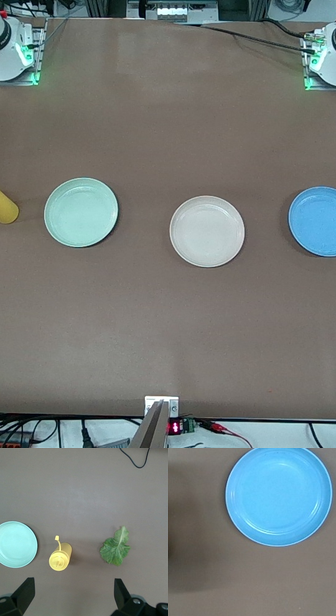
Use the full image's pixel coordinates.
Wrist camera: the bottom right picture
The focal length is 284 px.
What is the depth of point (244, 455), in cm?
52.3
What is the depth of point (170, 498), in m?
0.566
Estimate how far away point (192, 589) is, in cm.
61.8
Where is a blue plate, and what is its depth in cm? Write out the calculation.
Location: (279, 494)
Endpoints: (225, 494), (332, 494)
Size in pixels = 332 - 225 = 107 px
Actual size ≈ 20.0 cm
Depth = focal length * actual size / size in pixels = 284 * 20.0 / 107 = 53.1 cm
